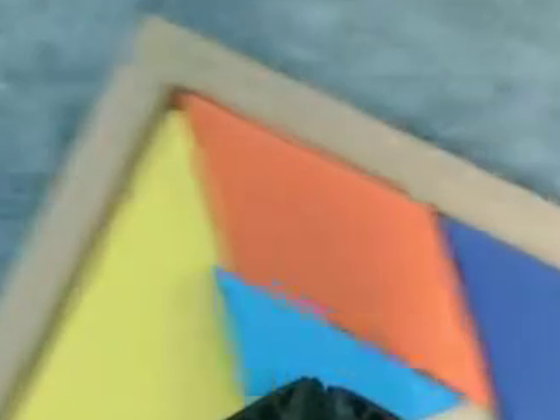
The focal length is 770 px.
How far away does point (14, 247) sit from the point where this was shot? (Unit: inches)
roughly 6.1in

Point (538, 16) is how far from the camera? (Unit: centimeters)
roughly 13.5cm

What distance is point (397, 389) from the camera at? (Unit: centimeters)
roughly 12.7cm

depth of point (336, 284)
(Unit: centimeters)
roughly 13.1cm

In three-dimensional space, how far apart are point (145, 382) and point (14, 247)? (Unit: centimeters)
roughly 3.9cm

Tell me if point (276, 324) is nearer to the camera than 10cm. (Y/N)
N

